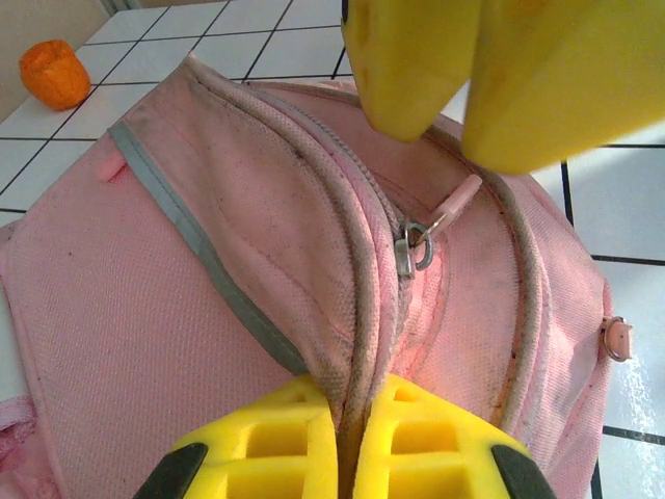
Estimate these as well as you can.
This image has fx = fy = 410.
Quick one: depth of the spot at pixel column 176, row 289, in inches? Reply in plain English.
The spot at pixel column 176, row 289 sits 5.9 inches from the camera.
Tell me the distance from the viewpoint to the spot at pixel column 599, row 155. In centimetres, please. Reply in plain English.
The camera sees the spot at pixel column 599, row 155 at a depth of 28.9 centimetres.
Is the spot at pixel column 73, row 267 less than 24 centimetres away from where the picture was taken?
yes
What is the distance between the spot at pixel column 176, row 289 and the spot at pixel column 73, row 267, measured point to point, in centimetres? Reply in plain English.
Measured point to point, the spot at pixel column 176, row 289 and the spot at pixel column 73, row 267 are 6.4 centimetres apart.
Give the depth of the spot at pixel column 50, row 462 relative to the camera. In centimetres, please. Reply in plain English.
Along the camera's viewing axis, the spot at pixel column 50, row 462 is 14.0 centimetres out.
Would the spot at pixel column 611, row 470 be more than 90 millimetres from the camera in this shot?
yes
